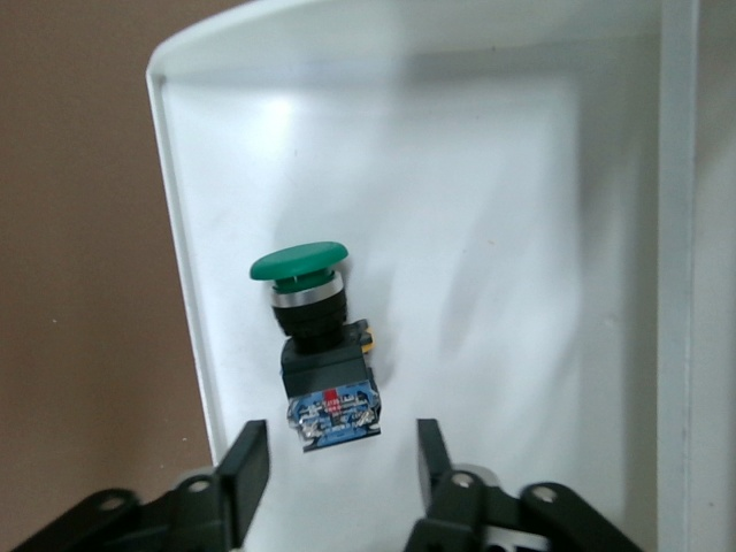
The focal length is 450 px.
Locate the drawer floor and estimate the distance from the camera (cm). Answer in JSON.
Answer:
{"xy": [495, 219], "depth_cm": 24.8}

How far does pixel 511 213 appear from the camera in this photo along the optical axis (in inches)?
9.72

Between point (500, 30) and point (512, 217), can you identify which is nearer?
point (500, 30)

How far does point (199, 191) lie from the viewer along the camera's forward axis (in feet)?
0.801

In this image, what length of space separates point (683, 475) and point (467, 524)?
185mm

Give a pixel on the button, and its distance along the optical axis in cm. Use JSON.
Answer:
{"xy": [314, 339], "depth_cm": 22.9}

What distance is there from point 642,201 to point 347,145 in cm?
16.3

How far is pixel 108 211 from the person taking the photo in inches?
10.28

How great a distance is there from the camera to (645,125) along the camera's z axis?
0.234m

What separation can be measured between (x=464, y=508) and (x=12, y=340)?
0.293 metres

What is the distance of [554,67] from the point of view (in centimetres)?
23.0

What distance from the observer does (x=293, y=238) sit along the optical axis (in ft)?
0.816

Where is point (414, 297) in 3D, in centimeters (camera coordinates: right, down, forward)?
(2.5, 1.1, 25.6)

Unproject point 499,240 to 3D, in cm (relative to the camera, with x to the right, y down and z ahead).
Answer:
(7.2, -2.1, 25.0)

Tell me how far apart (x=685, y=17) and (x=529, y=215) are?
10.6 cm

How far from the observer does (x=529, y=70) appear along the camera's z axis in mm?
230

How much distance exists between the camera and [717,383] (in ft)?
0.715

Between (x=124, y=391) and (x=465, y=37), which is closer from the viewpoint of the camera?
(x=465, y=37)
